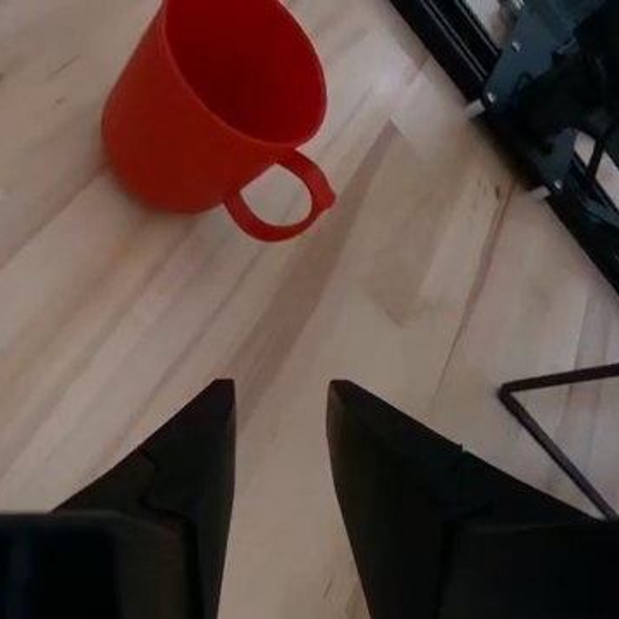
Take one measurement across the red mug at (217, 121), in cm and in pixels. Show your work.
Physical span: about 11.0 cm
Endpoints: (102, 121), (322, 121)
Apparent span = 322 - 102 = 220 px
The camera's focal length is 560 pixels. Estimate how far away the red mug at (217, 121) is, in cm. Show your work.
Distance = focal length * physical span / apparent span = 560 * 11.0 / 220 = 28.0 cm
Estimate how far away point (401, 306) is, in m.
0.401
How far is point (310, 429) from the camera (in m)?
0.327
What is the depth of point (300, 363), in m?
0.335
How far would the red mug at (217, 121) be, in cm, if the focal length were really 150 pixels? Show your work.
Distance = focal length * physical span / apparent span = 150 * 11.0 / 220 = 7.5 cm
